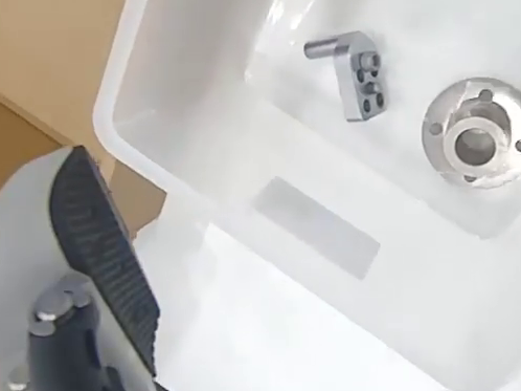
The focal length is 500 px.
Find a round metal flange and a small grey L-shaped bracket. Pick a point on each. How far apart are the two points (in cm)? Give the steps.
Round metal flange: pixel (480, 132), depth ≈ 23.7 cm
Small grey L-shaped bracket: pixel (361, 80), depth ≈ 24.6 cm
Difference across the image ≈ 6.1 cm
Depth difference = 24.6 - 23.7 = 0.9 cm
Distance = √(difference across the image² + depth difference²) = √(6.1² + 0.9²) = 6.2 cm
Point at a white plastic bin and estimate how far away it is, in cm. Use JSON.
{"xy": [153, 28], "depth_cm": 21.2}
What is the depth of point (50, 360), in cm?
7.8
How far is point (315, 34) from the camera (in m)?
0.26
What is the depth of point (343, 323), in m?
0.33
